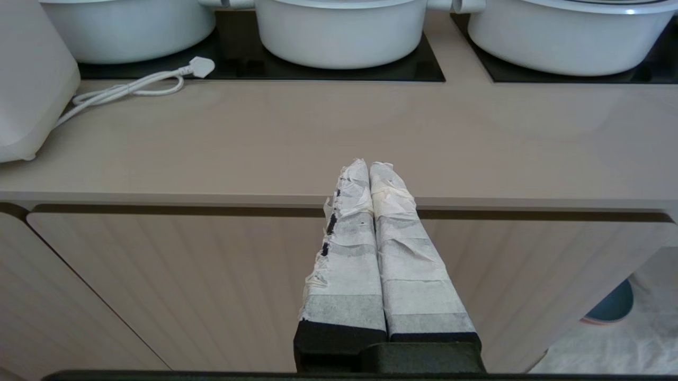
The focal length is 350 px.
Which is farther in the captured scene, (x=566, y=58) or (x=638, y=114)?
(x=566, y=58)

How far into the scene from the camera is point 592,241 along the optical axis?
0.418 m

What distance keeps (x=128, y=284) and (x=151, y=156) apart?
0.223 m

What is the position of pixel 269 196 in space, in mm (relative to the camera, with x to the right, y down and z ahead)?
(-78, 3, 377)

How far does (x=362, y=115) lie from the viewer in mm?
490

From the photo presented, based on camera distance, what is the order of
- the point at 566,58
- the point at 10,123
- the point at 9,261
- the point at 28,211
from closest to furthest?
1. the point at 10,123
2. the point at 28,211
3. the point at 9,261
4. the point at 566,58

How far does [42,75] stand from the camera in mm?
429

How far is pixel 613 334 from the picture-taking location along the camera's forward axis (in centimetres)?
69.6

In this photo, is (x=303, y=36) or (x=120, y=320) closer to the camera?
(x=303, y=36)

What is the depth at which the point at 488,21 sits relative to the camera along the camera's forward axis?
607 mm

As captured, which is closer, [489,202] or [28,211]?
[489,202]

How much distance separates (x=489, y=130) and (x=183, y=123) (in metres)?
0.421

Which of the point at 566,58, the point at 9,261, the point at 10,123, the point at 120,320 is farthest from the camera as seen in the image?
the point at 120,320

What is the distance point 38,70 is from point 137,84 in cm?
11.9

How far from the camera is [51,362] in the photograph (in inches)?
29.67

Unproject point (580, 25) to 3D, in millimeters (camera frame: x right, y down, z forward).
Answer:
(361, -254, 513)

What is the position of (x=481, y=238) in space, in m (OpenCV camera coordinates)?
(0.171, 0.055, 0.418)

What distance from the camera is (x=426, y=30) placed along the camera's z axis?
715 mm

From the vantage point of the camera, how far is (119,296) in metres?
0.541

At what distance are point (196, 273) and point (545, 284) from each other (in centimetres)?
49.9

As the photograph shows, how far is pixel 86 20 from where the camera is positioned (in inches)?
20.91

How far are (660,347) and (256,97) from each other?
0.931 m

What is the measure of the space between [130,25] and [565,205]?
679 millimetres
